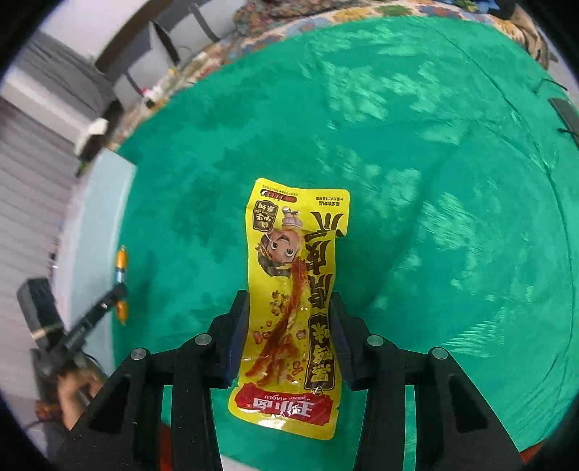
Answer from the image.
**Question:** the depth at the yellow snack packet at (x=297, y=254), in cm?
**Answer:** 10.5 centimeters

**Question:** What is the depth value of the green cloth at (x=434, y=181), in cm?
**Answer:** 14.2 centimeters

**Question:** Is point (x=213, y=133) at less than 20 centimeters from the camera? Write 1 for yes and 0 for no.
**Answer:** 0

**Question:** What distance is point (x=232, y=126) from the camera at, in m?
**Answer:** 0.273 meters

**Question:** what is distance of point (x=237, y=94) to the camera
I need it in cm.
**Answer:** 30.1 centimeters

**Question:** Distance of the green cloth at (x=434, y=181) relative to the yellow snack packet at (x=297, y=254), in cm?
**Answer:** 12.9 centimeters

